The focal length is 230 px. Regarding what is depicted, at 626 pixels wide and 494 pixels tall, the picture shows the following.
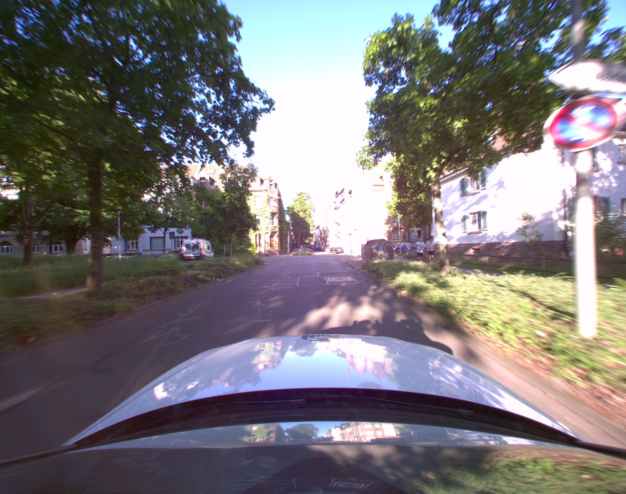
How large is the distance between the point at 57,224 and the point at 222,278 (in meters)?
22.7

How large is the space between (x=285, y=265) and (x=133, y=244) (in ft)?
126

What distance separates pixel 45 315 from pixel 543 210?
1889 centimetres

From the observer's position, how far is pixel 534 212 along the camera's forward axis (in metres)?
12.8

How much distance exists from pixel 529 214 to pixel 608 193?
16.3 ft

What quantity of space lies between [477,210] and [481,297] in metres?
15.2

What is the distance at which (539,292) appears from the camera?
3867 millimetres

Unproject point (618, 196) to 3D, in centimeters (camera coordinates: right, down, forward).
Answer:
(1584, -253, 1232)

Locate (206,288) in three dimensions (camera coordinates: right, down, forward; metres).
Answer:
(-4.51, 1.71, 9.52)

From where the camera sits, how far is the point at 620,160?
40.8ft

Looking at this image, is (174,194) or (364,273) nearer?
(174,194)

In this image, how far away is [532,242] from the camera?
12822 millimetres

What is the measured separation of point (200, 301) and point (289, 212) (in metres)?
65.6

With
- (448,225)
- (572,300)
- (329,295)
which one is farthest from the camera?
(448,225)

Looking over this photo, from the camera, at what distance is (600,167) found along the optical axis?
12.2 metres

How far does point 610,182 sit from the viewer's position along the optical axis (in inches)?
483

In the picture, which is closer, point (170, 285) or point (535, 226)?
point (170, 285)

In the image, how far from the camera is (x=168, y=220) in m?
29.3

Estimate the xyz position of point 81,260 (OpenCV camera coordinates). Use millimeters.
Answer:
(-14045, 867, 13950)

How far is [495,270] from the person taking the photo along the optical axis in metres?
10.2

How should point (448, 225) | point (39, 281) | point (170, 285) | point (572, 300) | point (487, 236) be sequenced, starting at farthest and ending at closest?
point (448, 225) → point (487, 236) → point (39, 281) → point (170, 285) → point (572, 300)

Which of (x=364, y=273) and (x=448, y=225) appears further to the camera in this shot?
(x=448, y=225)

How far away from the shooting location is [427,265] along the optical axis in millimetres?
8911
